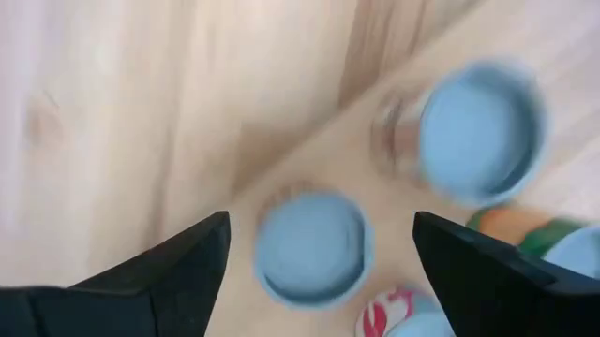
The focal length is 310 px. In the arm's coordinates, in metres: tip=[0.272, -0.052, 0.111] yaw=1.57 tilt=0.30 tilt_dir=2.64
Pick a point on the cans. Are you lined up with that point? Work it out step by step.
Cans: at (312, 248)
Where the gripper would land: (302, 197)
Gap right in the picture ≈ 0.005 m
Gap up in the picture ≈ -0.028 m
Picture right, in the arm's axes = (cos(yaw), sin(yaw)) = (cos(1.57), sin(1.57)) = (0.001, 1.000)
Picture up, in the arm's axes = (-sin(yaw), cos(yaw)) = (-1.000, 0.001)
Move = gap right × picture right + gap up × picture up = 0.005 × (0.001, 1.000) + (-0.028) × (-1.000, 0.001) = (0.028, 0.005) m
New position = tip + move = (0.272, -0.052) + (0.028, 0.005) = (0.300, -0.047) m
Distance to move = √(0.028² + 0.005²) = 0.028 m
Lined up (within 0.02 m)? 0.028 ≥ 0.02, so no
